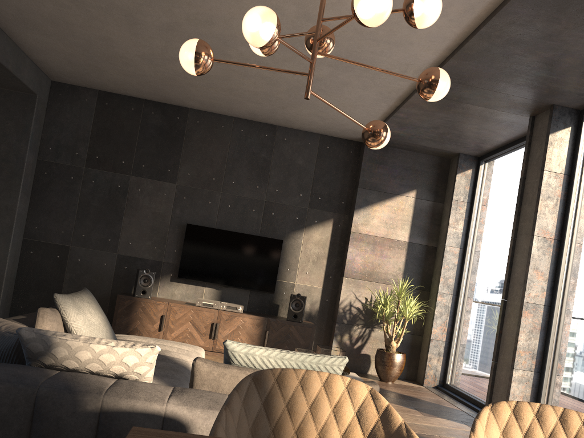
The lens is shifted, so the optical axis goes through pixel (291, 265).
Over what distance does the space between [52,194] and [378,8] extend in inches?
211

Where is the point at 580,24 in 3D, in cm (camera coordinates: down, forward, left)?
(-157, 328, -188)

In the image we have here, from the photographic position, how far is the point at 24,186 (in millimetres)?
6146

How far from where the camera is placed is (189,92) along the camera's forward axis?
5.98m

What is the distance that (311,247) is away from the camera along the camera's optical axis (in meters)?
6.75

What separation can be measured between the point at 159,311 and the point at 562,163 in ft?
14.8

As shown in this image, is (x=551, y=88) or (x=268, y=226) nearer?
(x=551, y=88)

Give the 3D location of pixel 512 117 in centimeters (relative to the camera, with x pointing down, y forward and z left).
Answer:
(-147, 499, -219)

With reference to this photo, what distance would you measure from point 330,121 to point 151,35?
2.38m

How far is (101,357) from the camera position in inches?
73.7

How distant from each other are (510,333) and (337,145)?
134 inches

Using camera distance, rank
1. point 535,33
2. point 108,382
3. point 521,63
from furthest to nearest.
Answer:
point 521,63 → point 535,33 → point 108,382

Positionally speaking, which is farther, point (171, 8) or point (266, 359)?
point (171, 8)

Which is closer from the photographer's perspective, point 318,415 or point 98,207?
point 318,415

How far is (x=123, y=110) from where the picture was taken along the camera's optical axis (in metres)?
6.49

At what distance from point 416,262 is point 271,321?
211 cm

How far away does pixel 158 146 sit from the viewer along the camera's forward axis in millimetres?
6536

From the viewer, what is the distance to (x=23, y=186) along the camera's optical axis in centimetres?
611

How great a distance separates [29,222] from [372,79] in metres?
4.54

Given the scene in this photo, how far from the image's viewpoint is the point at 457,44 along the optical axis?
3875mm

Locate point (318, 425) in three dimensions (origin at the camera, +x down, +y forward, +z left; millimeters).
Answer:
(413, 1301, -69)

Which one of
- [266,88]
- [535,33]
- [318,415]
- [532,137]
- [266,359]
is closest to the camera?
[318,415]

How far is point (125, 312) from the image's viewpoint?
19.6 ft
